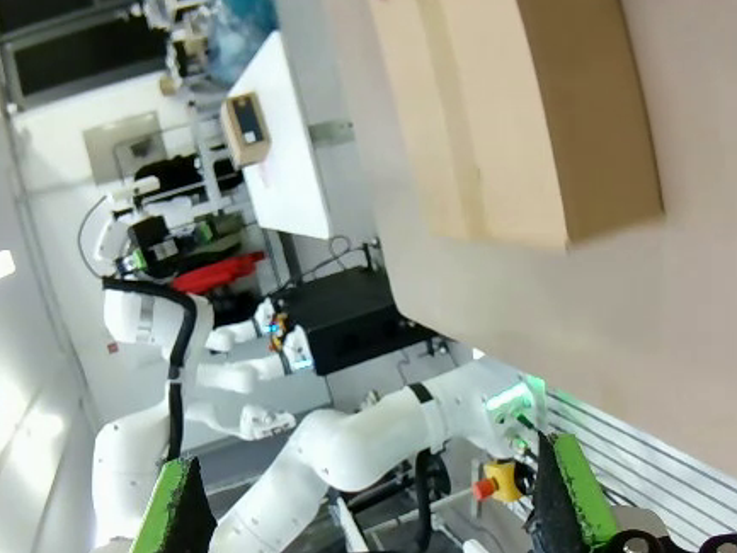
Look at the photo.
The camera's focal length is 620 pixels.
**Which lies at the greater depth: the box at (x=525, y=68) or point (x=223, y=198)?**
Point (x=223, y=198)

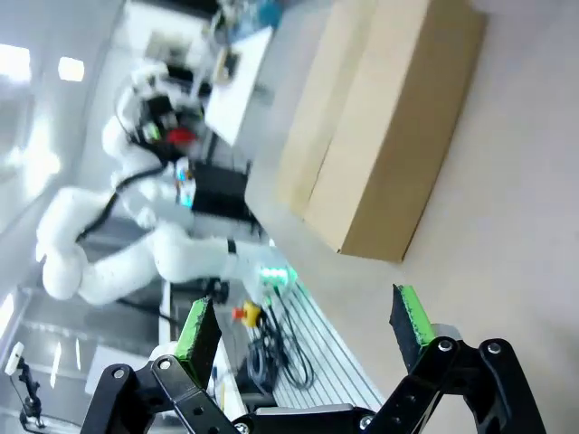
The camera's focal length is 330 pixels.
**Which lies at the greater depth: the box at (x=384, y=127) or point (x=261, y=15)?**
Point (x=261, y=15)

